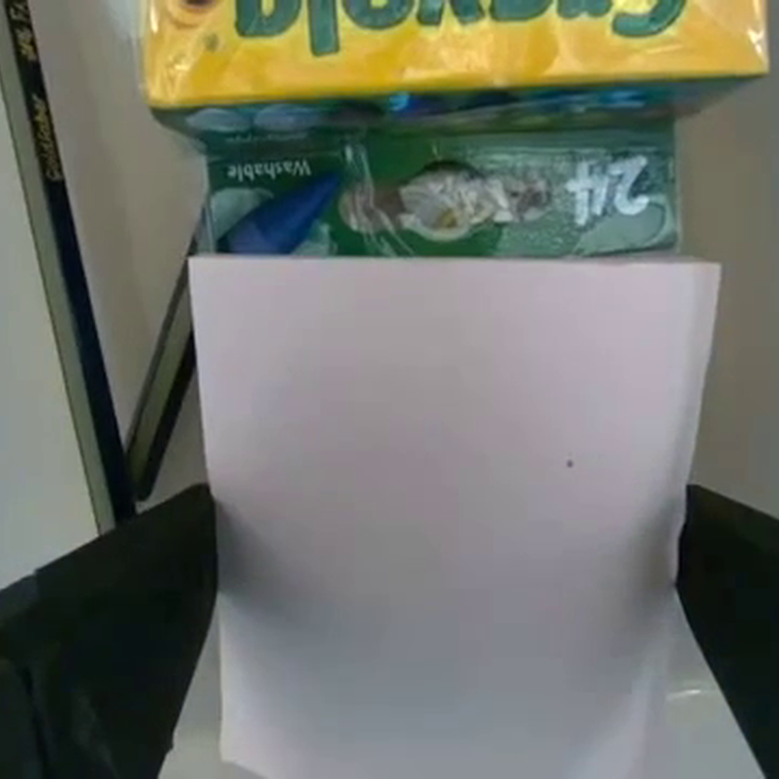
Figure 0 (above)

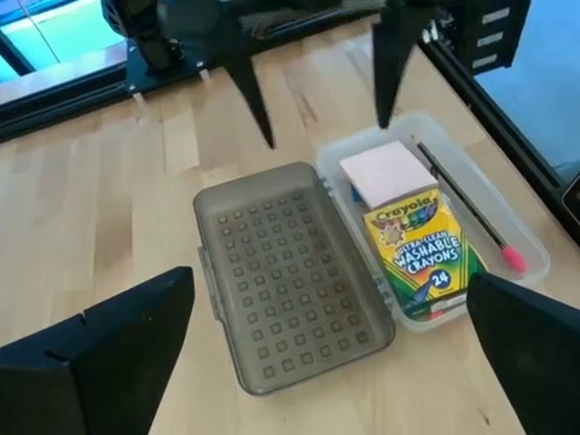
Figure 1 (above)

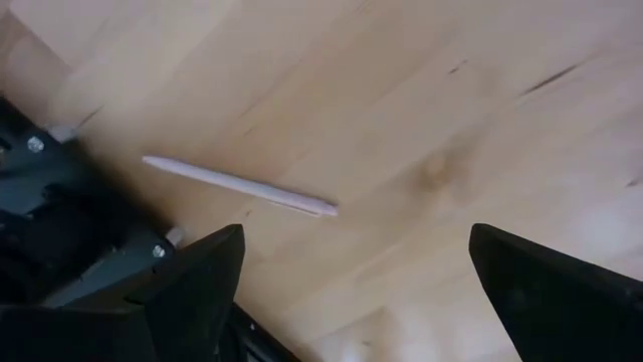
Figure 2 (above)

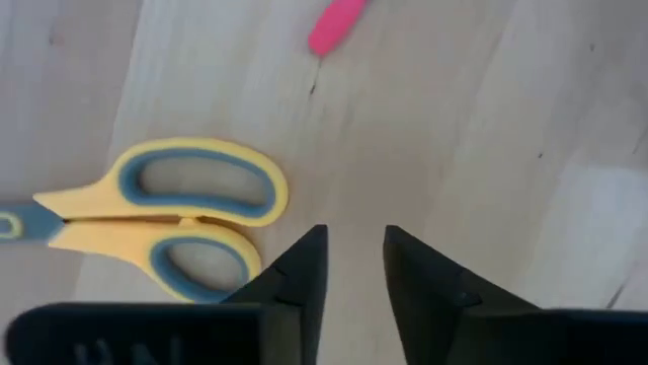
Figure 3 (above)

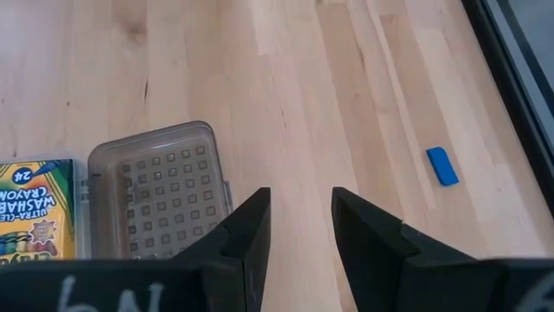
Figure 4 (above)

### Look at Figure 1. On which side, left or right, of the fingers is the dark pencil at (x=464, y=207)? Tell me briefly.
Right for the dark pencil at (x=464, y=207).

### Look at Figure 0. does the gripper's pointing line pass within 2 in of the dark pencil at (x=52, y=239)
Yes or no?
No.

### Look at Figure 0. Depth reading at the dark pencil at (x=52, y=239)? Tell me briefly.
The dark pencil at (x=52, y=239) sits about 5 in away.

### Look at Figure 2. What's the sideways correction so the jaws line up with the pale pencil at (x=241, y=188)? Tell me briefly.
3 in to the left.

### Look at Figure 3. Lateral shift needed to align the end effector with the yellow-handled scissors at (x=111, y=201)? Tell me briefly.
Just about 4 in to the left.

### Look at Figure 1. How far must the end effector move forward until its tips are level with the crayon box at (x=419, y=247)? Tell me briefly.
8 in.

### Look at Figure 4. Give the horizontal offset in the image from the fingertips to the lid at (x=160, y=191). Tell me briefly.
Close to 5 in to the left.

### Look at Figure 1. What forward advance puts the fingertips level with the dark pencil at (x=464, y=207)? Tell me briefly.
Approx. 11 in.

